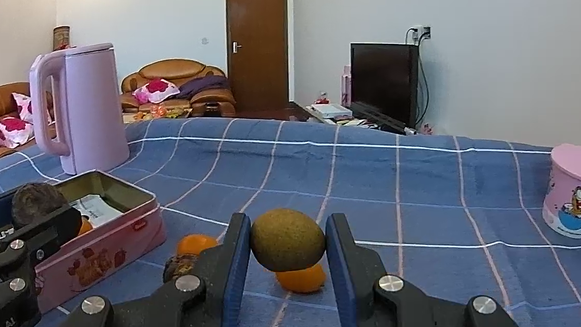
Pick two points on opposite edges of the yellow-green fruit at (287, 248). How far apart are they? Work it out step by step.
Real size ≈ 2.4 cm
Edges: (284, 208), (290, 271)
Size in pixels = √((290 - 284)² + (271 - 208)²) = 63 px
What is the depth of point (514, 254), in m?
0.24
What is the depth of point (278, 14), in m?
4.34
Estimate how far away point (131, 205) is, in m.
0.34
